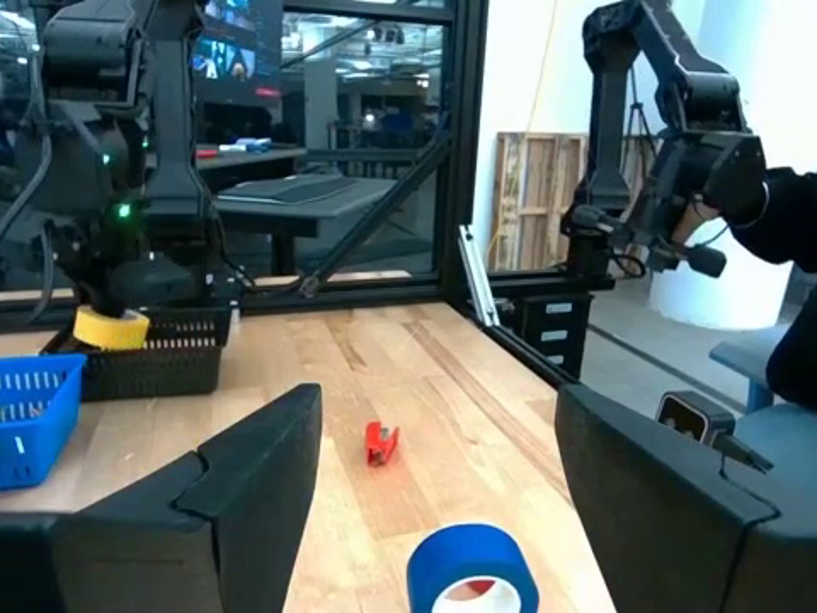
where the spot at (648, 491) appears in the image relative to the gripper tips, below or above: Below.
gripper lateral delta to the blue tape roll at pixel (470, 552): Right: 3.0 cm.
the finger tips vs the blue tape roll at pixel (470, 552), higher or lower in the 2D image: Higher.
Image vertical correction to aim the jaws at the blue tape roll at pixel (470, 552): Down.
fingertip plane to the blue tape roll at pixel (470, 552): 11.3 cm.
